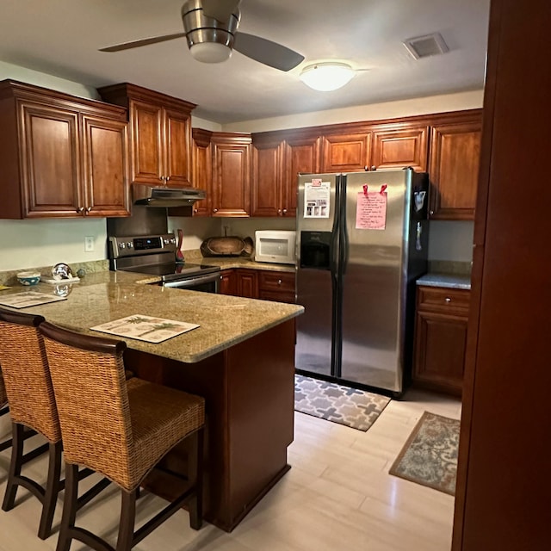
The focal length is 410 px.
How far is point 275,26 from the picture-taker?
87.6 inches

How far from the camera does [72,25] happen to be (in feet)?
7.29

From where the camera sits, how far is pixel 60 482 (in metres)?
1.90

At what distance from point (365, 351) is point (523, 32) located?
8.79ft

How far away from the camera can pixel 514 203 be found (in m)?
1.02

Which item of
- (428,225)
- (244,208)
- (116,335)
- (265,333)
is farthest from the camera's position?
(244,208)

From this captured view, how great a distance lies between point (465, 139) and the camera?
127 inches

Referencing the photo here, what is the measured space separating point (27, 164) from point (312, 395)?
2.61 meters

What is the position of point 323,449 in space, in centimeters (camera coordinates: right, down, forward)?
(29, 107, 256)

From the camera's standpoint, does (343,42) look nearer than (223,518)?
No

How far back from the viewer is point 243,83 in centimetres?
323

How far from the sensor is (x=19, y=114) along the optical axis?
8.65 feet

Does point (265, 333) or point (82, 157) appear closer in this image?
point (265, 333)

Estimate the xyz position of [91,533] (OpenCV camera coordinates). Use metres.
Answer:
(-0.75, 1.05, 1.68)

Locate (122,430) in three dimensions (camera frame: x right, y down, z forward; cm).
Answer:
(-54, 55, 147)

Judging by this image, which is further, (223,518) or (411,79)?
(411,79)

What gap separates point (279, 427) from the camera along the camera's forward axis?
88.0 inches

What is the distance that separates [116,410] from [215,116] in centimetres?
367

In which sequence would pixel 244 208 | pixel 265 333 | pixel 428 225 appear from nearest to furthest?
pixel 265 333, pixel 428 225, pixel 244 208

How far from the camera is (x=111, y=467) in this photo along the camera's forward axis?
5.02 feet

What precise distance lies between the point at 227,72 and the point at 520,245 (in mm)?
2557

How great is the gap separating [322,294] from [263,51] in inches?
79.0

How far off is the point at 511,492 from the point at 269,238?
3.28 metres
